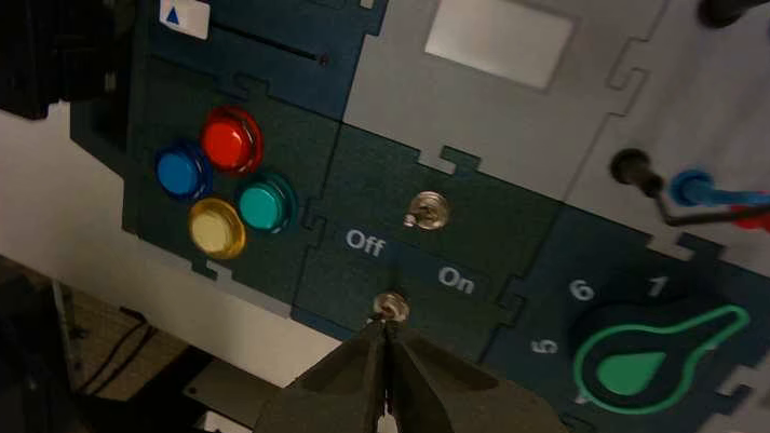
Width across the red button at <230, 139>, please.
2.8 cm

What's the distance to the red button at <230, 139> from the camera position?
21.0 cm

